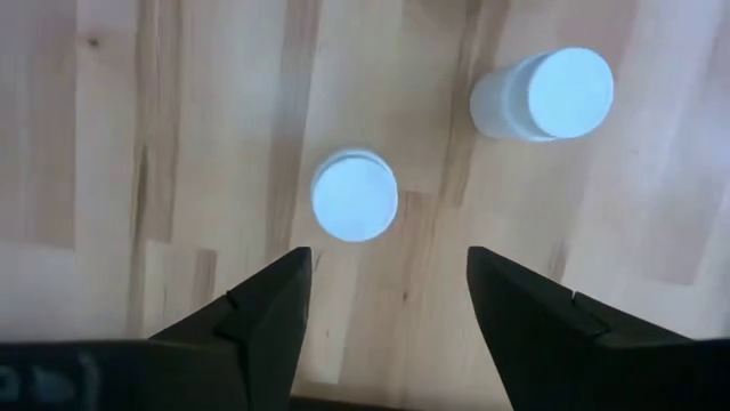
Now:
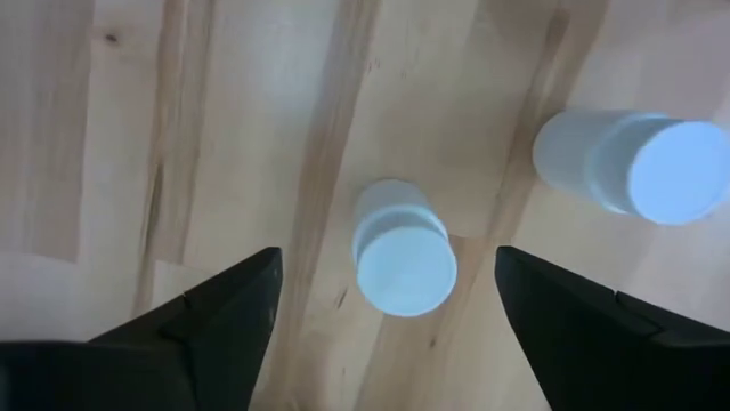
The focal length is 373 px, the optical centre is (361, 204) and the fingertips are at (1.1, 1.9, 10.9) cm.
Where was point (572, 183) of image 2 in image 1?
[496, 123]
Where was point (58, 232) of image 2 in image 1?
[55, 223]
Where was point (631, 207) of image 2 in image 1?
[537, 127]
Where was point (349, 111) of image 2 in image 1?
[306, 89]
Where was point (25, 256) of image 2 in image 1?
[25, 247]
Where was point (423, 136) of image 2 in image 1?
[374, 105]
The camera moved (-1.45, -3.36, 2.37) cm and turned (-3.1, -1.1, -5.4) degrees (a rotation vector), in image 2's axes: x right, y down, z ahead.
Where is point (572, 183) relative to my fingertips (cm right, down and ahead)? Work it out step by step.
Match in image 1: (496, 123)
Lens distortion: small
Without the rotation = (496, 123) rotated by (3.1, 1.1, 5.4) degrees = (514, 115)
Shift in y = 115 - 183 = -68 px
Pixels from centre = 115 - 204 = -89 px
Depth = (focal length × move down - pixels from centre × move ahead) / shift = (373 × (-3.36) - (-89) × 2.37) / (-68) = (-1253.28 - (-210.93)) / (-68) = -1042.35 / (-68) = 15.3 cm
Right of the camera = (x - centre x) × depth / focal length = (572 - 361) × 15.3 / 373 = 8.7 cm
Down from the camera = (y - centre y) × depth / focal length = (183 - 204) × 15.3 / 373 = -0.9 cm
From the fingertips = (right, down, depth) - fingertips = (8.7, -0.9, 15.3) - (1.1, 1.9, 10.9) = (7.6, -2.8, 4.4) cm
Between the fingers? no
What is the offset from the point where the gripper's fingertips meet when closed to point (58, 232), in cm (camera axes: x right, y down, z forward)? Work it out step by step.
Match in image 1: (55, 223)
Lens distortion: small
Without the rotation = (55, 223) rotated by (3.1, 1.1, 5.4) degrees = (67, 175)
Shift in y = 175 - 232 = -57 px
Pixels from centre = 175 - 204 = -29 px
Depth = (focal length × move down - pixels from centre × move ahead) / shift = (373 × (-3.36) - (-29) × 2.37) / (-57) = (-1253.28 - (-68.73)) / (-57) = -1184.55 / (-57) = 20.8 cm
Right of the camera ≈ -17.2 cm
Down from the camera ≈ 1.6 cm
From the fingertips = (right, down, depth) - fingertips = (-17.2, 1.6, 20.8) - (1.1, 1.9, 10.9) = (-18.3, -0.3, 9.9) cm
Between the fingers? no
